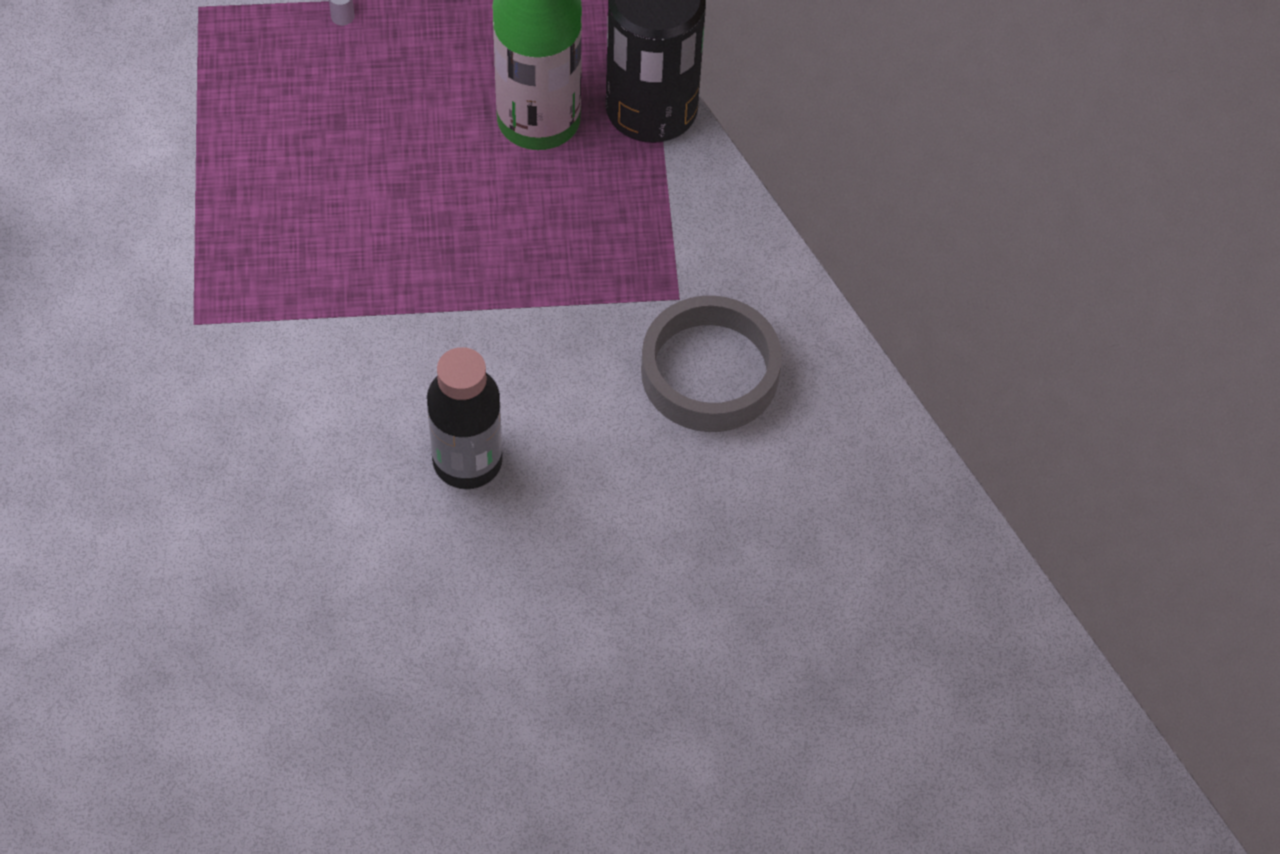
the bottle at pixel (464, 420) camera range (metres): 1.52
the cap at pixel (342, 11) camera range (metres): 1.77
the can at pixel (654, 66) camera range (metres): 1.66
the spot at pixel (242, 113) camera range (metres): 1.74
the spot at pixel (63, 230) camera range (metres): 1.69
the spot at pixel (500, 87) camera range (metres): 1.70
real distance the spot at pixel (294, 172) to the cap at pixel (342, 11) (metres): 0.14
